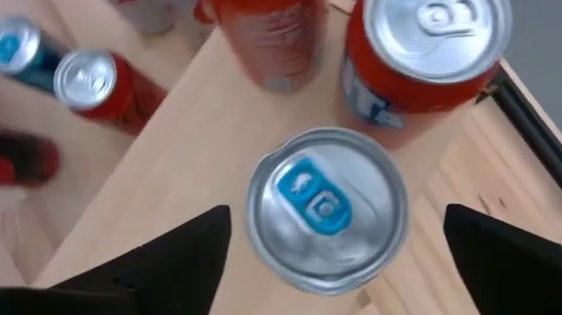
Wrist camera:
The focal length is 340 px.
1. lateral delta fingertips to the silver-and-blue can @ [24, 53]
9.7 inches left
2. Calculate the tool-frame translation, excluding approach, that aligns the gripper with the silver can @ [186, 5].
4.8 inches left, then 3.1 inches up
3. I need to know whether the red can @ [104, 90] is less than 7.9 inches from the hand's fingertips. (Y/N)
N
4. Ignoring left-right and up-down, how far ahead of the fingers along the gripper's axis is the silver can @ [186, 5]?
9.3 inches
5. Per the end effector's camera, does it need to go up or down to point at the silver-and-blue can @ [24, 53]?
Up
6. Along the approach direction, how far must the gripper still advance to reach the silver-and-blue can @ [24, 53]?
7.5 inches
